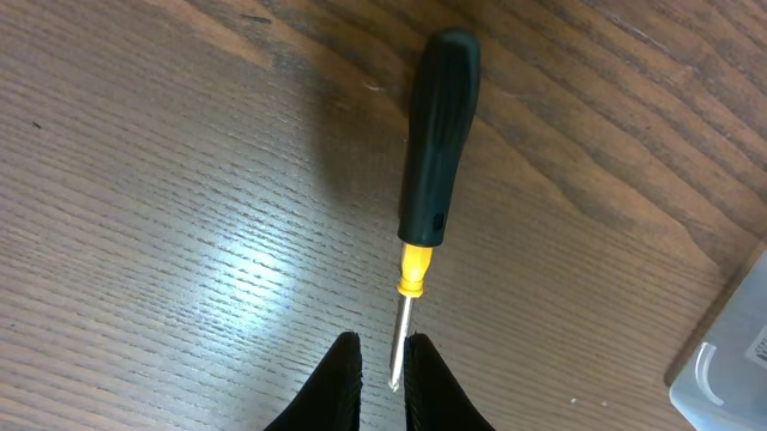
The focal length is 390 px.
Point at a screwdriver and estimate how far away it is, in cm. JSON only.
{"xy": [446, 85], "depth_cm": 13.2}
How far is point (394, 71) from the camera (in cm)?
14.5
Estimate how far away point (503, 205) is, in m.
0.164
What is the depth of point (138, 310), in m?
0.160
